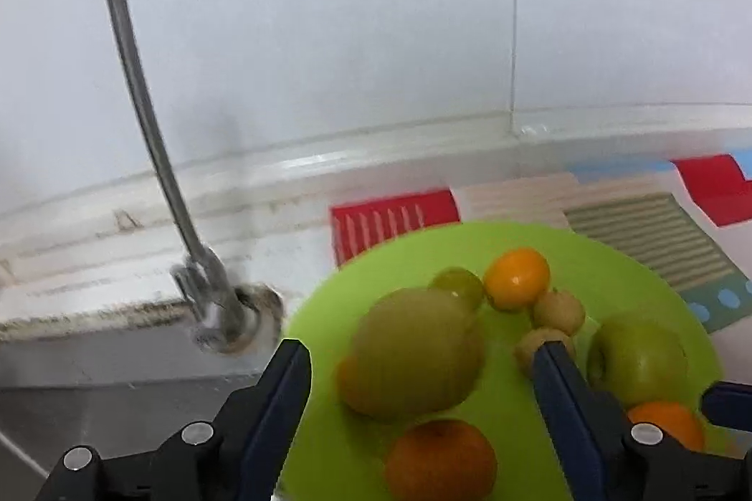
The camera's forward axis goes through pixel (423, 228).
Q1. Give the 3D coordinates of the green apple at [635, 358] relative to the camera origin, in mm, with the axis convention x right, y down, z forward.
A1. (87, 50, 159)

